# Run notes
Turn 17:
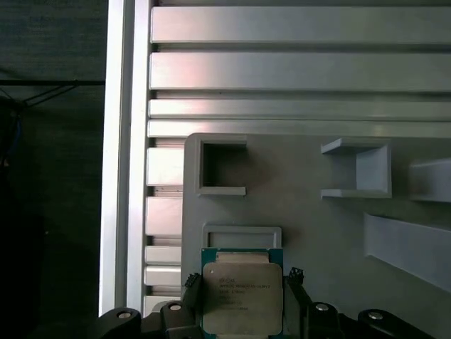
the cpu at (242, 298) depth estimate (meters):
0.15
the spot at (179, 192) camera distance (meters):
0.23
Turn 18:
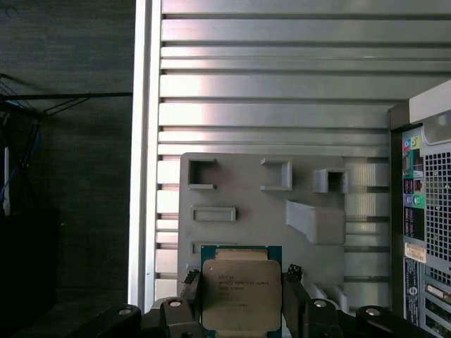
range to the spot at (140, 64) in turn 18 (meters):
0.38
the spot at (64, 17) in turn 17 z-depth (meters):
1.14
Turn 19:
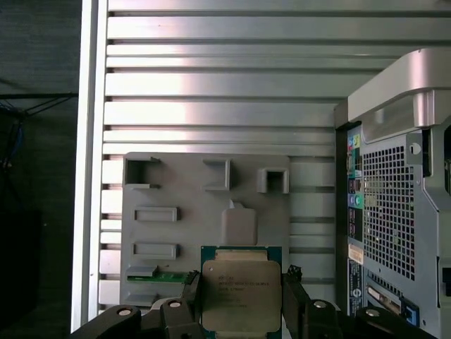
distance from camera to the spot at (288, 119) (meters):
0.37
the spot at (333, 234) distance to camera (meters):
0.36
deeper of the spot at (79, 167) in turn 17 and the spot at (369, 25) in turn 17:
spot at (79, 167) in turn 17
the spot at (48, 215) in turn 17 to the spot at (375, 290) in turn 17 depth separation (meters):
0.87
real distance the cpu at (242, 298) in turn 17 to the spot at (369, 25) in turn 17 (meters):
0.23
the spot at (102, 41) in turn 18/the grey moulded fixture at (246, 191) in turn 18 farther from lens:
spot at (102, 41) in turn 18
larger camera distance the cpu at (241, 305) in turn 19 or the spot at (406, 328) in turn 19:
cpu at (241, 305) in turn 19
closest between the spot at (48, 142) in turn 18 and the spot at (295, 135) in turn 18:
spot at (295, 135) in turn 18
